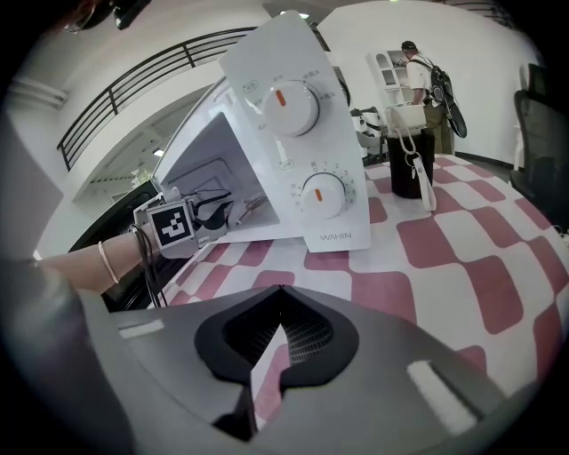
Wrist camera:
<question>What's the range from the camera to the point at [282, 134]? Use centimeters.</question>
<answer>9 centimeters</answer>
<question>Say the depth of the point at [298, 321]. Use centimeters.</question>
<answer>8 centimeters</answer>
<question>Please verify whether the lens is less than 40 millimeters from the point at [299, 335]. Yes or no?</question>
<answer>no</answer>
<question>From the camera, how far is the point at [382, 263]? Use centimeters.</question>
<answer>14 centimeters</answer>
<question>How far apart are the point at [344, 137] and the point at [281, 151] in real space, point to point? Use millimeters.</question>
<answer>53 millimeters</answer>
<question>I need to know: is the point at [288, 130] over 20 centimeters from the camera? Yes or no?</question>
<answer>no</answer>
